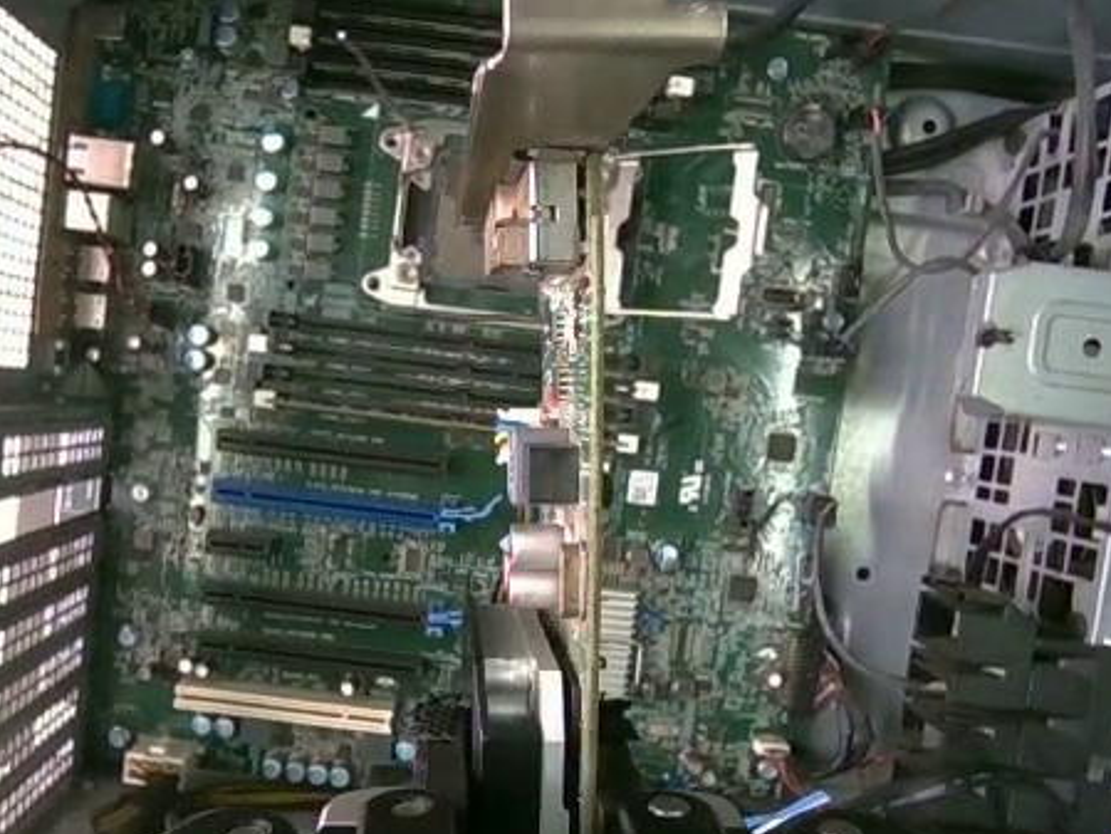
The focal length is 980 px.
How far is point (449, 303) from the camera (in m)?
0.382
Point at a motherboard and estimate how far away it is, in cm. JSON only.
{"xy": [330, 369], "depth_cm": 38.2}
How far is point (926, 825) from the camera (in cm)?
32.9
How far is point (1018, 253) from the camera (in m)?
0.380
